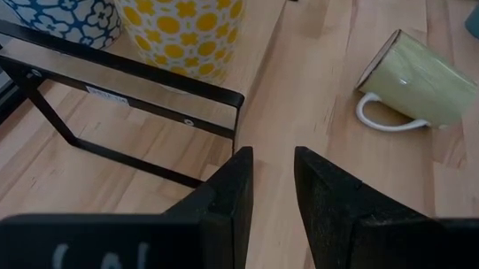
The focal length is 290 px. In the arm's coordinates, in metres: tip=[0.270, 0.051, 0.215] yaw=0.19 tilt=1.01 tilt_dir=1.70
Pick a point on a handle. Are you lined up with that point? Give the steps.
Handle: pixel (371, 96)
Spot straight below the gripper: (243, 267)
Gap right in the image ≈ 0.166 m
Gap up in the image ≈ 0.200 m
Image right, in the arm's axes = (cos(yaw), sin(yaw)) = (cos(0.19), sin(0.19)) = (0.982, 0.189)
Image up, in the arm's axes = (-sin(yaw), cos(yaw)) = (-0.189, 0.982)
Move = gap right × image right + gap up × image up = 0.166 × (0.982, 0.189) + 0.200 × (-0.189, 0.982) = (0.125, 0.228) m
Target = tip + move = (0.270, 0.051) + (0.125, 0.228) = (0.395, 0.279) m
Distance to move = √(0.125² + 0.228²) = 0.260 m
Lined up (within 0.02 m)? 0.260 ≥ 0.02, so no
